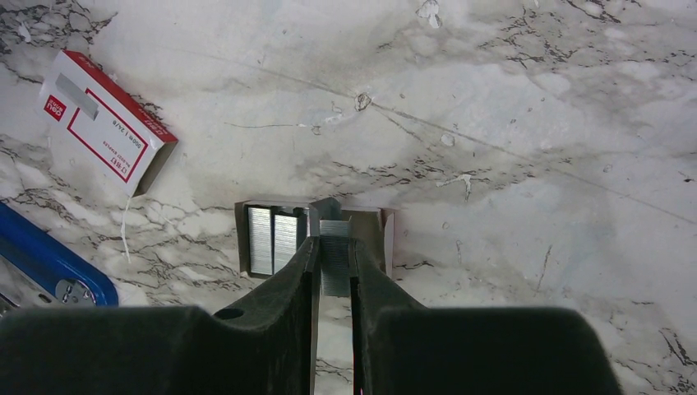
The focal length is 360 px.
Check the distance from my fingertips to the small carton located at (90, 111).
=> 14.4 centimetres.
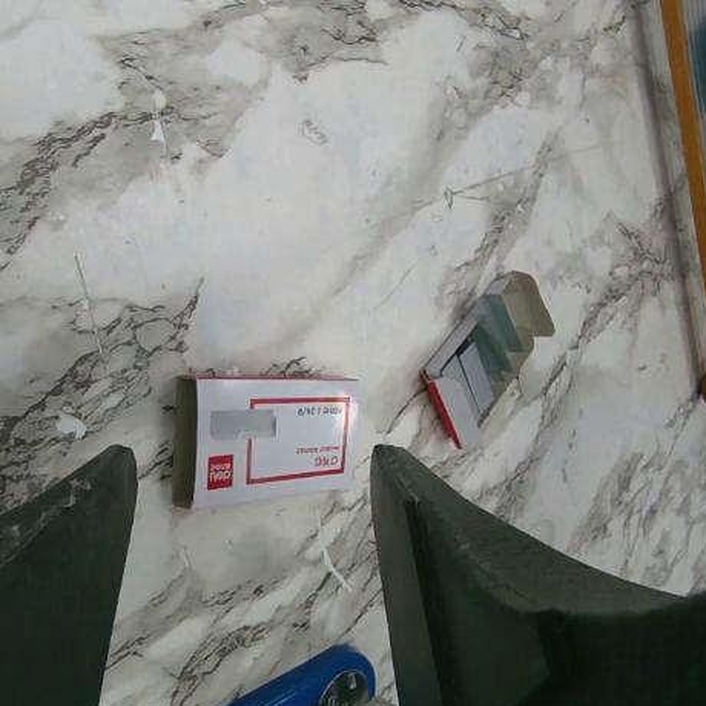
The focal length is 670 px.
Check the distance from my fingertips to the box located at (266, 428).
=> 6.1 centimetres.
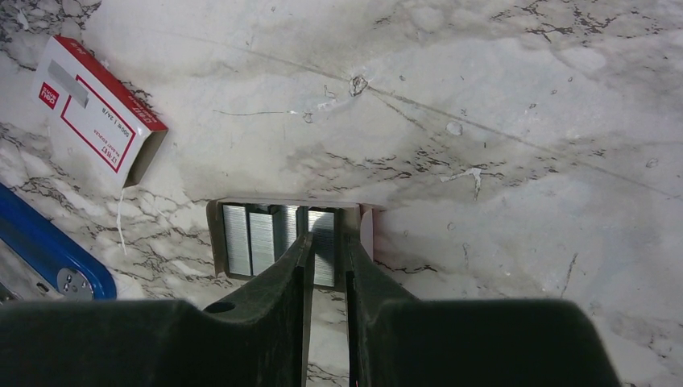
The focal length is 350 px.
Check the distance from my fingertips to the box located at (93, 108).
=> 13.3 centimetres.
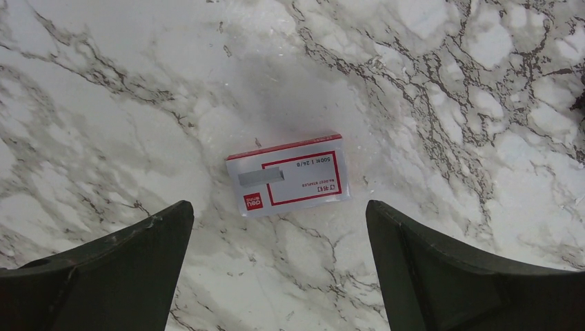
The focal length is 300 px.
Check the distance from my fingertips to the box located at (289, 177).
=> 3.0 centimetres.
